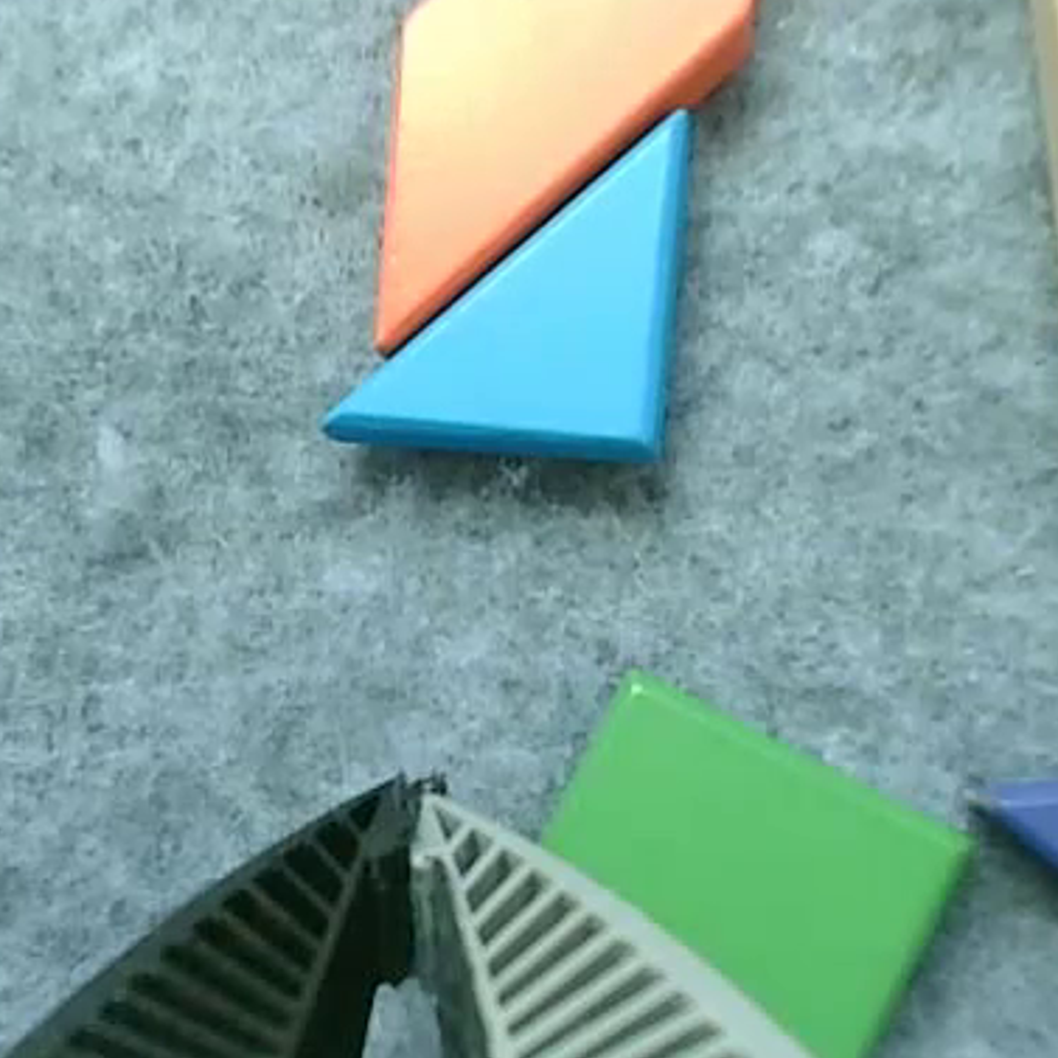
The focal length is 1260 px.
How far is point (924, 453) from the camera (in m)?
0.126
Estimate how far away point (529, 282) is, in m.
0.126
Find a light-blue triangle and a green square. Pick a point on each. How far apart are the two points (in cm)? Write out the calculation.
Light-blue triangle: pixel (548, 357), depth ≈ 12.5 cm
Green square: pixel (809, 885), depth ≈ 11.8 cm
Offset across the image ≈ 5.6 cm
Depth offset = 12.5 - 11.8 = 0.7 cm
Straight-line distance = √(offset across the image² + depth offset²) = √(5.6² + 0.7²) = 5.6 cm
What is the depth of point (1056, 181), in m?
0.120
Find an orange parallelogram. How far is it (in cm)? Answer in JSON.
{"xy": [543, 63], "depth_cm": 12.6}
